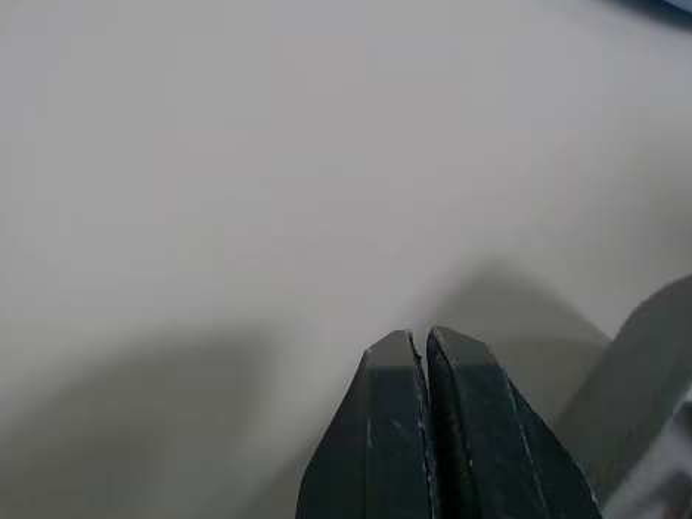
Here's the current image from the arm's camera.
Give me the range from the camera to the spot at (577, 304). Answer: 6.2 in.
What depth does the camera see the spot at (376, 314) at? Answer: 5.4 in.
Between the spot at (577, 304) and the spot at (114, 326), what's the distance? Answer: 4.6 in.
